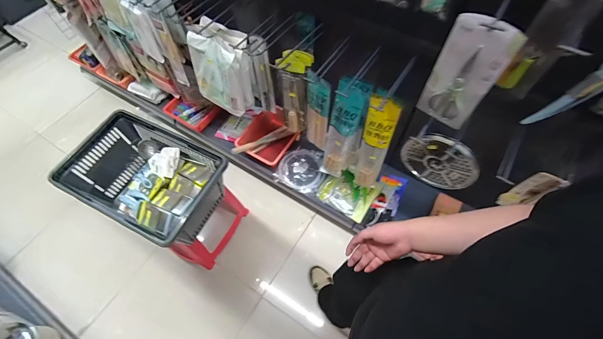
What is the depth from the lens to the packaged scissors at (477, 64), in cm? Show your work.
Opposite edges: (497, 19), (438, 121)
Real size parallel to the image plane: about 25.7 cm
Apparent size = sqrt((497 - 438)^2 + (121 - 19)^2) = 118 px
Focal length: about 290 px
Distance = focal length * real size / apparent size = 290 * 25.7 / 118 = 63.2 cm
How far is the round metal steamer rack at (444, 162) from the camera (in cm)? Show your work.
Opposite edges: (404, 144), (476, 180)
Real size parallel to the image plane: about 25.1 cm
Apparent size = sqrt((476 - 404)^2 + (180 - 144)^2) = 80 px
Distance = focal length * real size / apparent size = 290 * 25.1 / 80 = 91.0 cm
